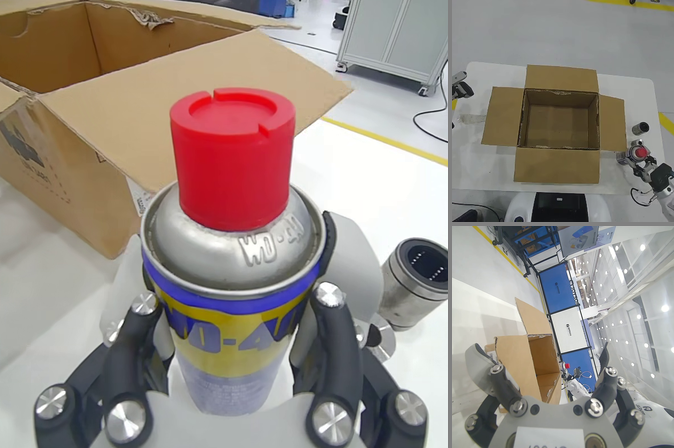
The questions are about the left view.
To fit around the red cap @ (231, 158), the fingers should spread 3.0 centimetres.
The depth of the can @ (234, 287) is 7.7 centimetres.
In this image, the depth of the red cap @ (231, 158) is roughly 6.4 centimetres.
